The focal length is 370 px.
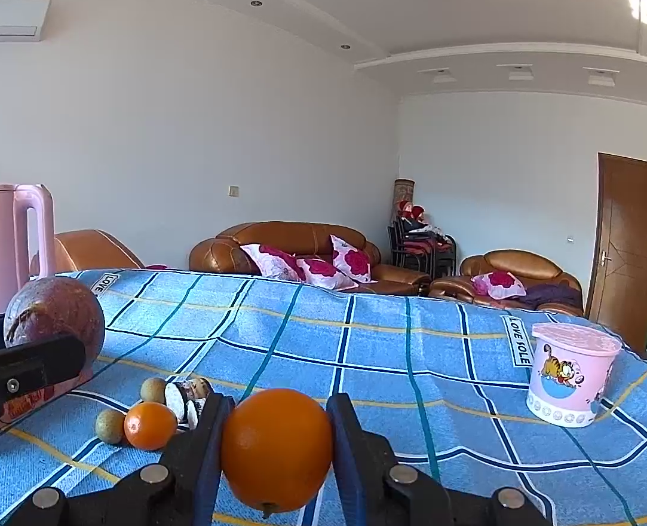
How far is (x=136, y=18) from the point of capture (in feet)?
6.810

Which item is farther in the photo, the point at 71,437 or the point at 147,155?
the point at 147,155

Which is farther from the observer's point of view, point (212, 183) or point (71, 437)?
point (212, 183)

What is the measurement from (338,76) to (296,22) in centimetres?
89.2

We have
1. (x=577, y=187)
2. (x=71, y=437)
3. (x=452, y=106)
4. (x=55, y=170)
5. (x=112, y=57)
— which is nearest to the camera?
(x=71, y=437)

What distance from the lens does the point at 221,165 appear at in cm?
282.5

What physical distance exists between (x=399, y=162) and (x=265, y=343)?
4743mm

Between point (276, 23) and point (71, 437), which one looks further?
point (276, 23)

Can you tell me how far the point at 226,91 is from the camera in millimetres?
2773

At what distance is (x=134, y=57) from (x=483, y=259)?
3729 millimetres

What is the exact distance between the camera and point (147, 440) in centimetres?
19.9

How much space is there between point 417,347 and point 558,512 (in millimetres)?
277

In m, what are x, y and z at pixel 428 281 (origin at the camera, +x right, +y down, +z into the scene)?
(1.076, 0.166, 3.642)

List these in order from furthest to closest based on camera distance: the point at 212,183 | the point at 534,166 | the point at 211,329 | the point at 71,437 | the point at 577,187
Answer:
the point at 534,166
the point at 577,187
the point at 212,183
the point at 211,329
the point at 71,437

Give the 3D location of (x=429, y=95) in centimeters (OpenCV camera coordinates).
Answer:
(147.5, -226.9, 444.9)

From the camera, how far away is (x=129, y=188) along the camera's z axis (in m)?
2.270

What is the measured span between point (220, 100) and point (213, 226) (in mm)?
1070

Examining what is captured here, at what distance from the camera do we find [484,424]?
0.277m

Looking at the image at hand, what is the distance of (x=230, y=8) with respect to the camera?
105.06 inches

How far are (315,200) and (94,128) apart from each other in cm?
221.2

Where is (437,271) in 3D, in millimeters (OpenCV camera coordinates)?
(1270, 67, 3967)

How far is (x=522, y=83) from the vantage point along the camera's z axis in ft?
11.439

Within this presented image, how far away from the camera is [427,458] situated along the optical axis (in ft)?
0.740
